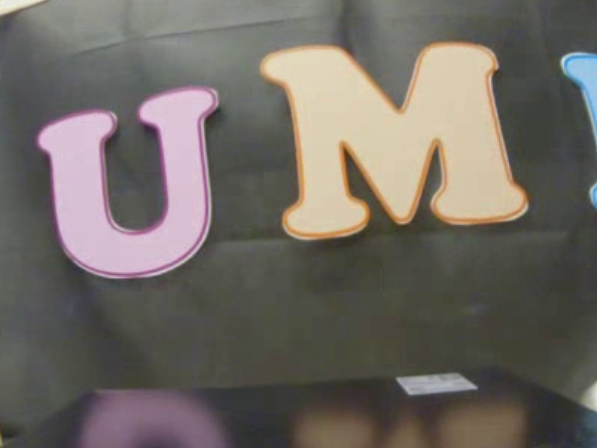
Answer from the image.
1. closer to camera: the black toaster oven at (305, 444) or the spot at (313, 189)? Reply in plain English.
The black toaster oven at (305, 444) and the spot at (313, 189) differ in depth, and the closer of them is the black toaster oven at (305, 444).
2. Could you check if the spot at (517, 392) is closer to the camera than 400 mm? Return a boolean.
True
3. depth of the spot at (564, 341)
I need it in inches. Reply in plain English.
Along the camera's viewing axis, the spot at (564, 341) is 24.0 in out.
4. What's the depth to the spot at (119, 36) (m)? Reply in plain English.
From the viewpoint of this photo, the spot at (119, 36) is 0.714 m away.
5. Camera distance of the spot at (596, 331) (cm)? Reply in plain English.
The camera is separated from the spot at (596, 331) by 60.7 cm.
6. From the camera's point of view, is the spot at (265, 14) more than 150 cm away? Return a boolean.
False
